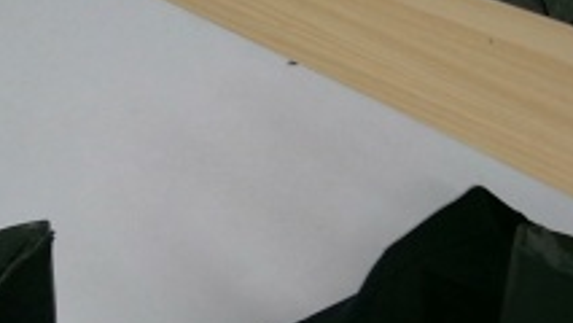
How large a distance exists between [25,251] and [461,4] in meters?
0.242

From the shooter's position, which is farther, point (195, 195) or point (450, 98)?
point (450, 98)

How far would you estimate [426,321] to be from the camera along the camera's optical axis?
131mm

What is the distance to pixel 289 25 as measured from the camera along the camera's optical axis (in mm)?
278

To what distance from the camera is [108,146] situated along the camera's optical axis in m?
0.212

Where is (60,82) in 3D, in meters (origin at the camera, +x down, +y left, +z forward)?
(-0.033, 0.094, 0.238)

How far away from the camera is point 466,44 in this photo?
0.851 ft

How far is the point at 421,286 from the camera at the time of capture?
0.437 ft

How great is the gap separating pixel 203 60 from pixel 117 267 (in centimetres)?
9.6

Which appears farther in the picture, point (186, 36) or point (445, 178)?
point (186, 36)

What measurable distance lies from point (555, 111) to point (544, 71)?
21mm

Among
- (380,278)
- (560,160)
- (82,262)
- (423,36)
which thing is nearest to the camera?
(380,278)

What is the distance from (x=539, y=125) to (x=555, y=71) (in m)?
0.030

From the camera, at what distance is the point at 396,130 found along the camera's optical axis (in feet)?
0.668

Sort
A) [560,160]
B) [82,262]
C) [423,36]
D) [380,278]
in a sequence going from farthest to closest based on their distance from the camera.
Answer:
[423,36], [560,160], [82,262], [380,278]

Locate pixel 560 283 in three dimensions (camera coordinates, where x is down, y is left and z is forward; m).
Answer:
(0.017, -0.038, 0.085)

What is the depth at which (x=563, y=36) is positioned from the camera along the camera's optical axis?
25.7 cm

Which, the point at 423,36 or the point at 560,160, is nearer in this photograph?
the point at 560,160

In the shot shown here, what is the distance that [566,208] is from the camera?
17.9 centimetres

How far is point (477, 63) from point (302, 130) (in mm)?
88

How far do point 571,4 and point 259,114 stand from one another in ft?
4.048

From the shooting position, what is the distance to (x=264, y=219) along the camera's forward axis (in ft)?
0.608

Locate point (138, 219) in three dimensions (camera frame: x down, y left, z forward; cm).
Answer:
(1.9, 4.9, 18.9)
